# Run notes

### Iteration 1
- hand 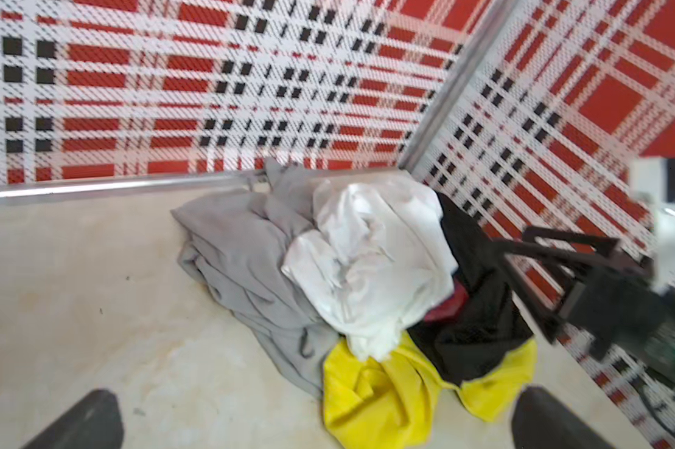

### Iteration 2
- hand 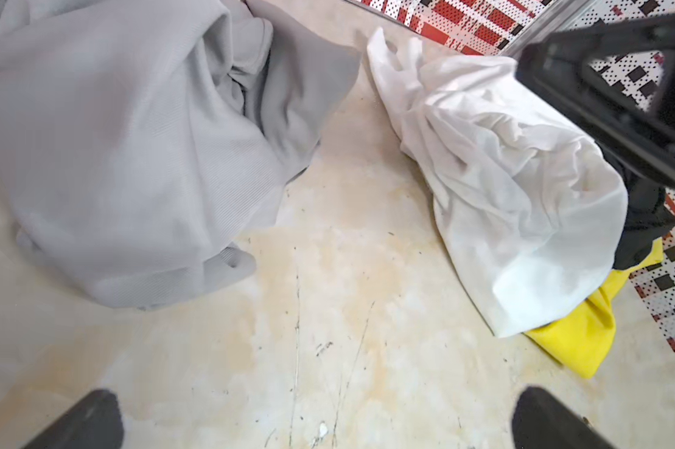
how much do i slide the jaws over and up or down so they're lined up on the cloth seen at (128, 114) Translate 73 millimetres to the left and 36 millimetres up.
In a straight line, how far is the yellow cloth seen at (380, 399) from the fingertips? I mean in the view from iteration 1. 405 millimetres from the fingertips.
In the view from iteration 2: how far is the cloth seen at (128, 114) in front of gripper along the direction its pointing Close to 97 millimetres.
